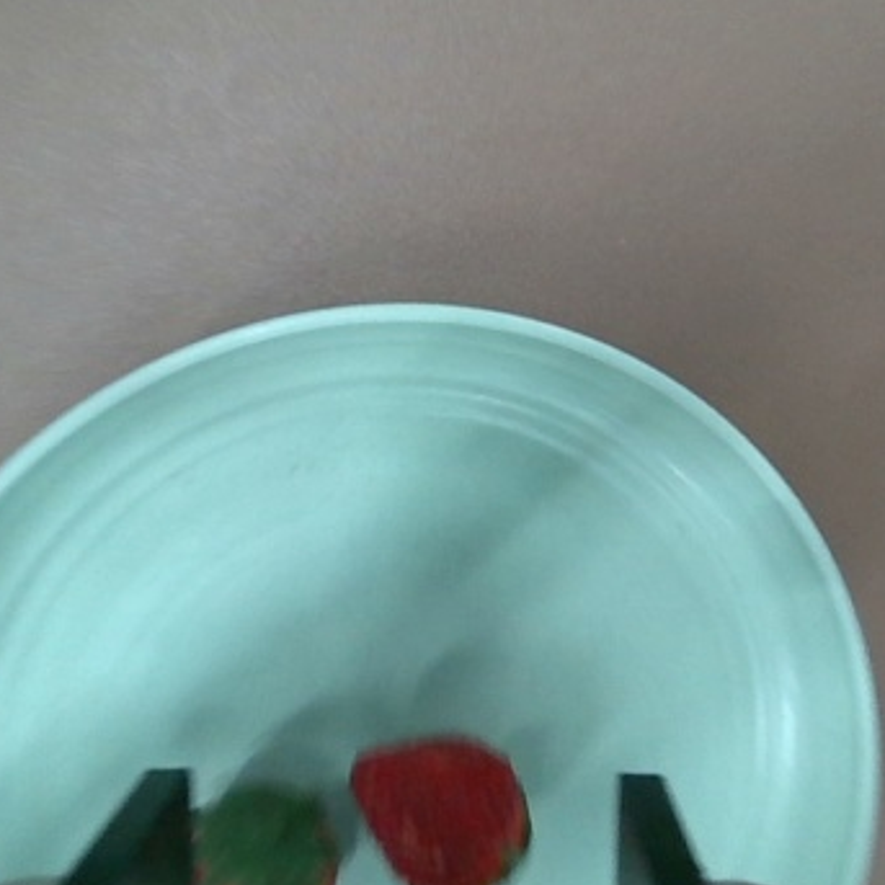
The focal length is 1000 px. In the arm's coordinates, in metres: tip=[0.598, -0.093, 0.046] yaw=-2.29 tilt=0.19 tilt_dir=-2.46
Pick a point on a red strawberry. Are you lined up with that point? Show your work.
Red strawberry: at (445, 806)
Where the gripper would land: (386, 741)
Error right in the image ≈ 0.009 m
Error up in the image ≈ -0.008 m
Image right, in the arm's axes = (cos(yaw), sin(yaw)) = (cos(-2.29), sin(-2.29)) = (-0.659, -0.752)
Image up, in the arm's axes = (-sin(yaw), cos(yaw)) = (0.752, -0.659)
Move = error right × image right + error up × image up = 0.009 × (-0.659, -0.752) + (-0.008) × (0.752, -0.659) = (-0.012, -0.001) m
Goal = tip + move = (0.598, -0.093) + (-0.012, -0.001) = (0.586, -0.094) m
Length of the move = √((-0.012)² + (-0.001)²) = 0.012 m
Lined up (within 0.02 m)? 0.012 < 0.02, so yes
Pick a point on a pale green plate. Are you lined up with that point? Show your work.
Pale green plate: at (336, 530)
Where the gripper would land: (386, 741)
Error right in the image ≈ -0.007 m
Error up in the image ≈ 0.039 m
Image right, in the arm's axes = (cos(yaw), sin(yaw)) = (cos(-2.29), sin(-2.29)) = (-0.659, -0.752)
Image up, in the arm's axes = (-sin(yaw), cos(yaw)) = (0.752, -0.659)
Move = error right × image right + error up × image up = -0.007 × (-0.659, -0.752) + 0.039 × (0.752, -0.659) = (0.034, -0.020) m
Goal = tip + move = (0.598, -0.093) + (0.034, -0.020) = (0.632, -0.113) m
Length of the move = √(0.034² + (-0.020)²) = 0.039 m
Lined up (within 0.02 m)? 0.039 ≥ 0.02, so no
